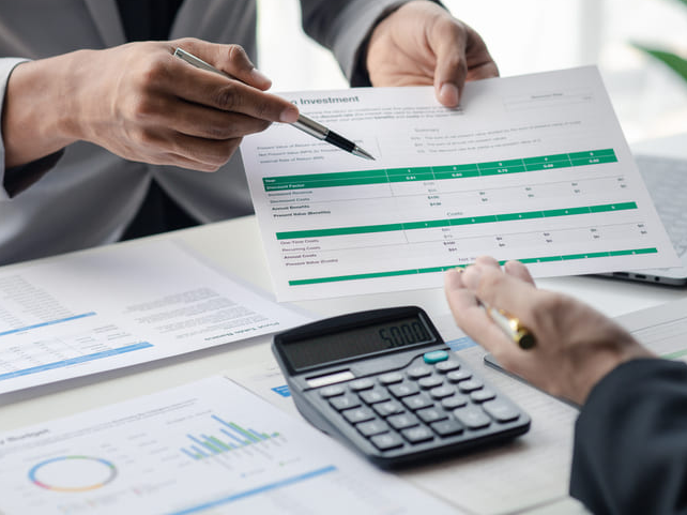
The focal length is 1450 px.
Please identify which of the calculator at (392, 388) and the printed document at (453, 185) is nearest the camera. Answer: The calculator.
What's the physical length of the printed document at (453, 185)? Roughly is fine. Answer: Approx. 27 cm.
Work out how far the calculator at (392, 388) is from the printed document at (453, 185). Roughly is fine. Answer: Approx. 21 cm.
